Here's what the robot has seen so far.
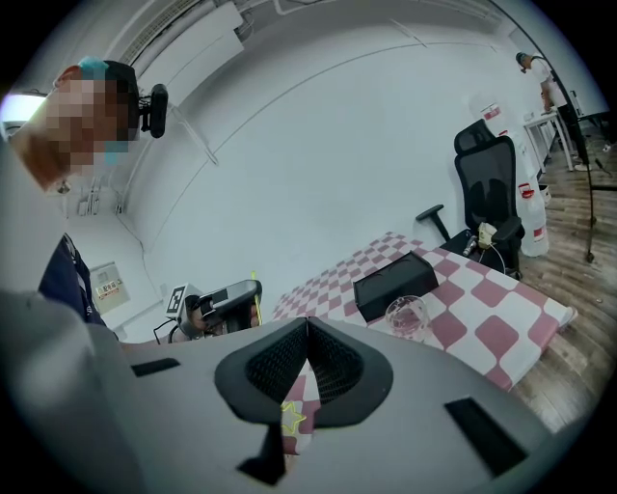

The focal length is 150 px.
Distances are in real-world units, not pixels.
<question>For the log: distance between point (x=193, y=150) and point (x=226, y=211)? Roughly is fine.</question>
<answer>approx. 79 centimetres</answer>
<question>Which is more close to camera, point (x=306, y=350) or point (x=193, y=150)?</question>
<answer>point (x=306, y=350)</answer>
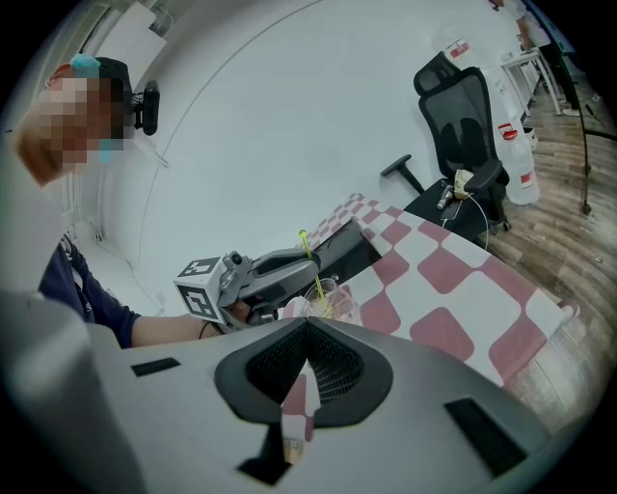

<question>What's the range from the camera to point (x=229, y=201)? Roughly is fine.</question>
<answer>approx. 95 centimetres</answer>
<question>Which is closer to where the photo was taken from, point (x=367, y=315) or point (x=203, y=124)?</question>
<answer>point (x=367, y=315)</answer>
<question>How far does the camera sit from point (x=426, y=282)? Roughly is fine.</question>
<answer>approx. 20 centimetres</answer>
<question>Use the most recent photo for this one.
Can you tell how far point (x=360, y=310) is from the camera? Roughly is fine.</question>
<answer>approx. 27 centimetres</answer>
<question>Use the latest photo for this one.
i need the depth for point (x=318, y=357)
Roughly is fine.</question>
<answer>approx. 9 centimetres</answer>
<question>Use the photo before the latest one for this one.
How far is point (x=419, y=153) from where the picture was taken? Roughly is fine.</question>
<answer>approx. 82 centimetres</answer>
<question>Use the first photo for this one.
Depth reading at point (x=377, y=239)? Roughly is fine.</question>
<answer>approx. 97 centimetres</answer>
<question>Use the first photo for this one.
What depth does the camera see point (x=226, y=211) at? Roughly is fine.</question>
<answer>approx. 111 centimetres</answer>
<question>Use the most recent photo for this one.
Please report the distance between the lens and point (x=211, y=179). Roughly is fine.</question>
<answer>approx. 89 centimetres</answer>
